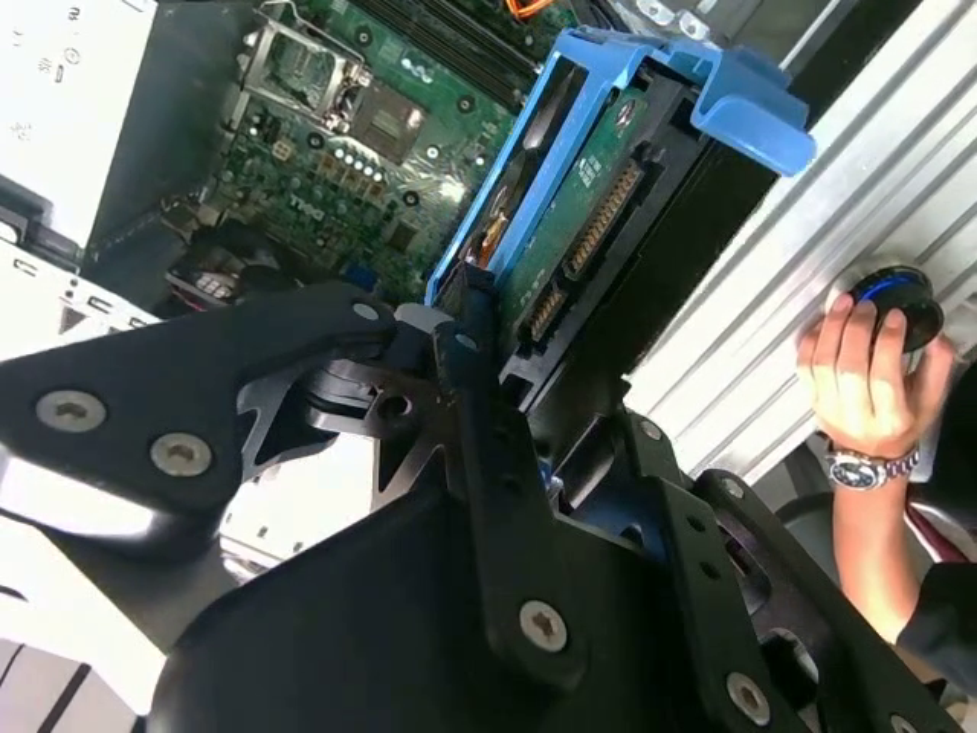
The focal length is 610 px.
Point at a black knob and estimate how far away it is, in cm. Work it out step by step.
Pixel: (896, 286)
Opposite edges: (877, 270), (929, 341)
Span in the image = √((929 - 877)² + (341 - 270)²) = 88 px
Actual span ≈ 6.1 cm
Distance = focal length · actual span / span in the image = 610 · 6.1 / 88 = 42.3 cm
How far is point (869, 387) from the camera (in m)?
0.438
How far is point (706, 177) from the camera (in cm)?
10.5
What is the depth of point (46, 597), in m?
0.064
